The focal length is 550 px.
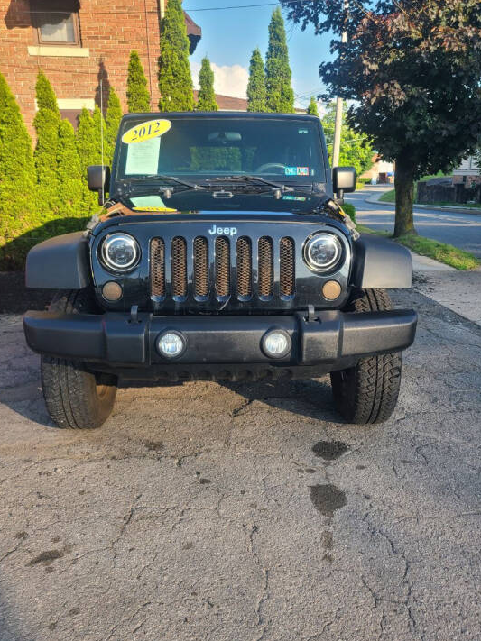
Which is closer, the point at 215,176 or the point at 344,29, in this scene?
the point at 215,176

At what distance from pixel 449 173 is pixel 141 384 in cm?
1002

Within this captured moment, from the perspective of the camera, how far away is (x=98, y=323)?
2673mm

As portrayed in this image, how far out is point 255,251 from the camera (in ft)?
9.05

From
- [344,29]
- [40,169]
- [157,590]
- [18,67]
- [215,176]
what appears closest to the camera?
[157,590]

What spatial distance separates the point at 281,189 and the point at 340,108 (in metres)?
16.3

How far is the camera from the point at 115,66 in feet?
45.6

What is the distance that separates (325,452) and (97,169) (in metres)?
2.54

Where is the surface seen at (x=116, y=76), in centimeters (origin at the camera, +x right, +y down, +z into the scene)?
(-311, -615, 1392)

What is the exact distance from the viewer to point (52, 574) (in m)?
2.16

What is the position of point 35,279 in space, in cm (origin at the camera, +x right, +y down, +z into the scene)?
(-106, -21, 288)

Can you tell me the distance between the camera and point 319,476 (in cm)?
288

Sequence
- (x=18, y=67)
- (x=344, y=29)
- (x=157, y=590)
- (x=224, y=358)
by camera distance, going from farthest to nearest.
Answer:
(x=18, y=67), (x=344, y=29), (x=224, y=358), (x=157, y=590)

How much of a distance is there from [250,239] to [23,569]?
5.73ft

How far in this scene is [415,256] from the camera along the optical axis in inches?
431

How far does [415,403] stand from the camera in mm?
3865

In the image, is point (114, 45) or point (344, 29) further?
point (114, 45)

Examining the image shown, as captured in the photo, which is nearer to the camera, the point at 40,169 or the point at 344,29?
the point at 40,169

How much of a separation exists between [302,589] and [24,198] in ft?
26.8

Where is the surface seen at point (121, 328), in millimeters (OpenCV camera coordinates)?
(-561, 38, 2620)

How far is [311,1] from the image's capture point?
11344mm

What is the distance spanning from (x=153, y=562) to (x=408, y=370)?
9.68 feet

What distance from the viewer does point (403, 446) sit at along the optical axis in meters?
3.21
